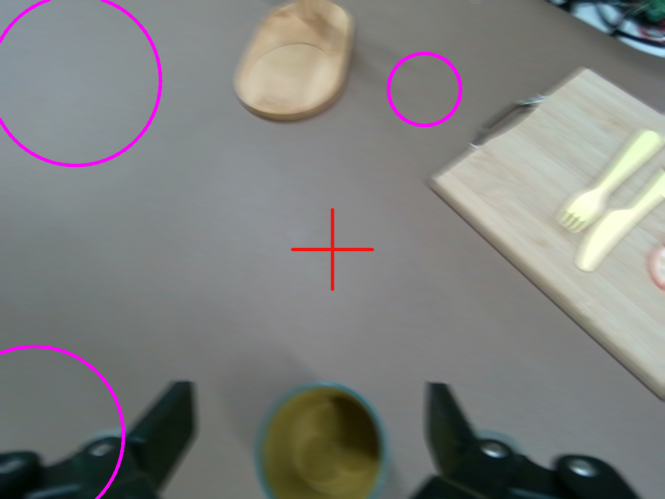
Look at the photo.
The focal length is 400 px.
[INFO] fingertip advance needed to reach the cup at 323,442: 156 millimetres
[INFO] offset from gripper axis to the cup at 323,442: 0 millimetres right, 106 millimetres down
